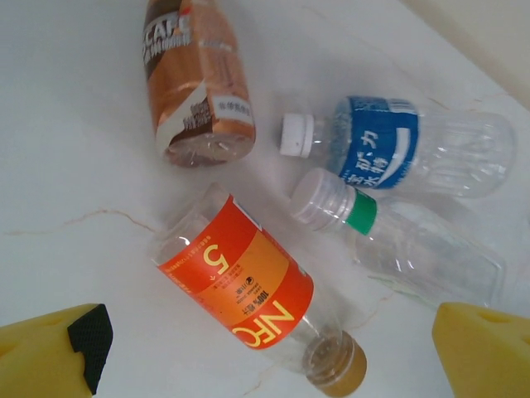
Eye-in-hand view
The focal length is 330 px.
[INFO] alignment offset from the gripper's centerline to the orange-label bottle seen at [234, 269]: 18 millimeters to the left, 32 millimeters down
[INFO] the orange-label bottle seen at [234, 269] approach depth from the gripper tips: 64 millimeters
